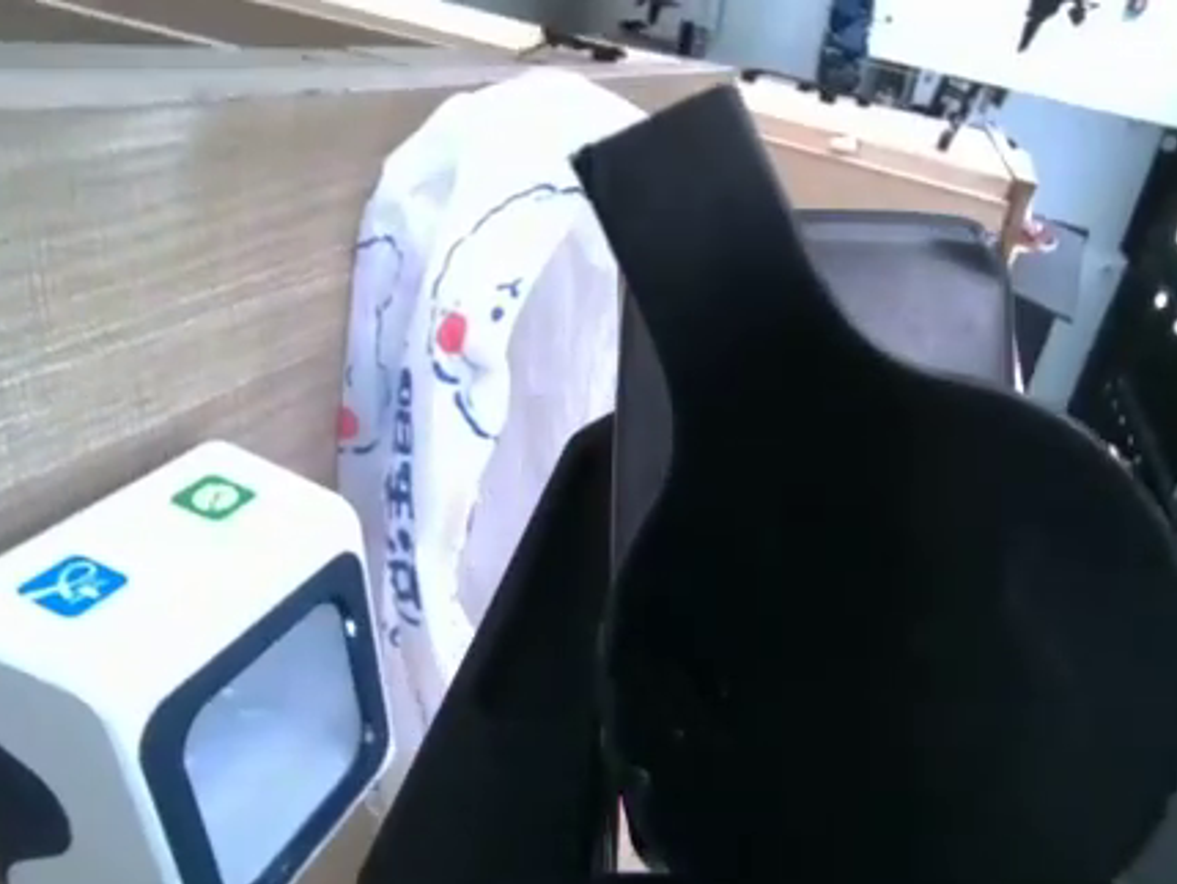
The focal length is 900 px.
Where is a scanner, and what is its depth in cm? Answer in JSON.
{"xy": [174, 684], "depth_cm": 21.0}
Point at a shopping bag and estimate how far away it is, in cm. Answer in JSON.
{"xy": [473, 328], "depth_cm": 30.1}
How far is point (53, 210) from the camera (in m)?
0.206
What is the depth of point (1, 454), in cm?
21.2
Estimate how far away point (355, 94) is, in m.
0.298
